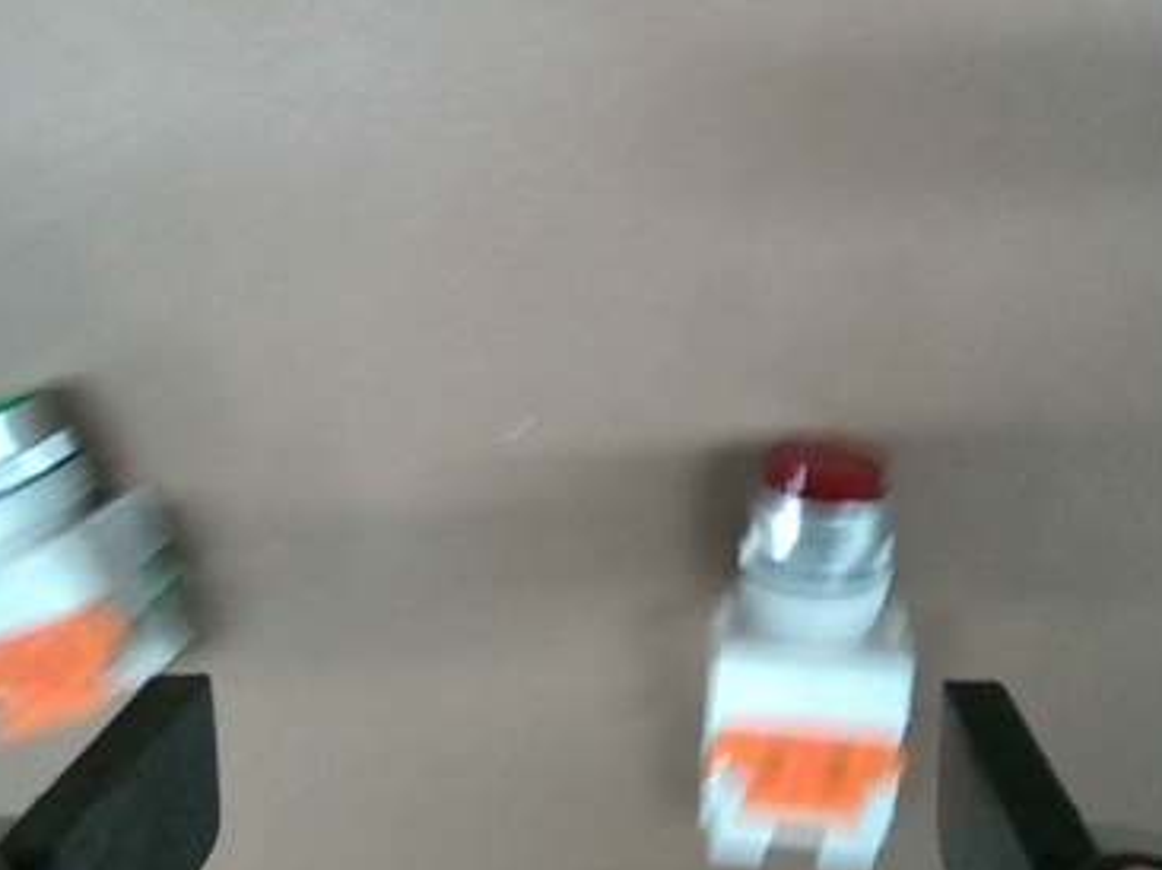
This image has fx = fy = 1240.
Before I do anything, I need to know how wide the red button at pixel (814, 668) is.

3.8cm

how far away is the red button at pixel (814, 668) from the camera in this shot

It's about 22.5cm away.

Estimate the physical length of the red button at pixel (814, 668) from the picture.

It measures roughly 7.7cm.

